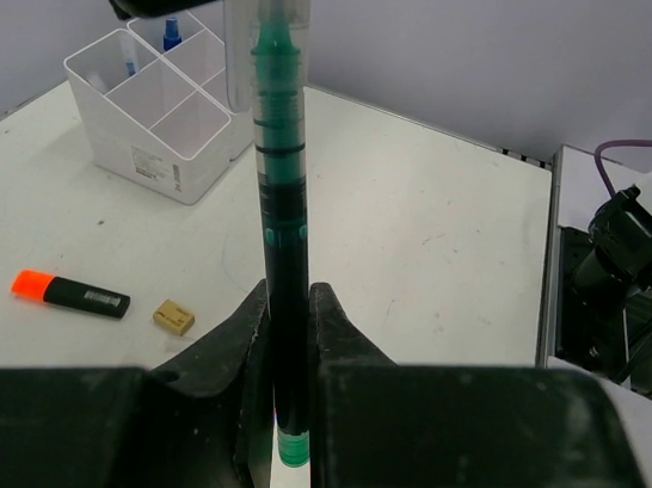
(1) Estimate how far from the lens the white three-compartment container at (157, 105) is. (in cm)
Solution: 55.1
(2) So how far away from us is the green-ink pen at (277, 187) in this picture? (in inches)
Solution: 3.7
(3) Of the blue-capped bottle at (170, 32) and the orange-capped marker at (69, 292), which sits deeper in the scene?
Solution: blue-capped bottle
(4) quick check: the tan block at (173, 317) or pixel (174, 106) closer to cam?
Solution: tan block at (173, 317)
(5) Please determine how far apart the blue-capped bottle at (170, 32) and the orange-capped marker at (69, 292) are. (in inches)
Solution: 13.3
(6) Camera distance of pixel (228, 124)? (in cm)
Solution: 54.2
